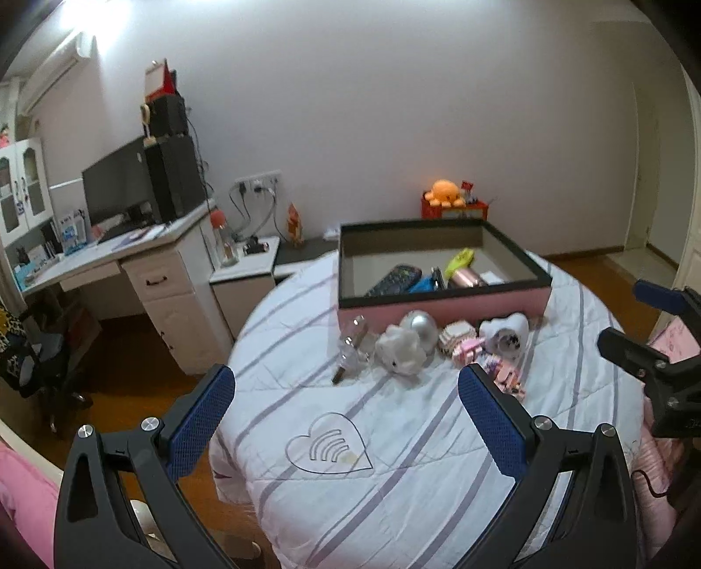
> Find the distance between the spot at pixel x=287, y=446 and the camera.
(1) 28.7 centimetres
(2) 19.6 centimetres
(2)
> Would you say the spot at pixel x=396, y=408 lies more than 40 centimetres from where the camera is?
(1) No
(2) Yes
(1)
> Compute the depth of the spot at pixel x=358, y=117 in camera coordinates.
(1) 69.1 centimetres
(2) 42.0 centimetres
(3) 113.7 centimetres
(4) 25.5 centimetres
(3)
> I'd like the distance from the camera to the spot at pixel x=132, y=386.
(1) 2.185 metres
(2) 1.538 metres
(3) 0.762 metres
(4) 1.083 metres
(4)
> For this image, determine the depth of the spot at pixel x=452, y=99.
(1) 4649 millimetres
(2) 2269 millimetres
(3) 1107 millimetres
(3)
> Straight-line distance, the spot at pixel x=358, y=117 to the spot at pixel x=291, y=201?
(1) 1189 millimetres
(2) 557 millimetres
(2)
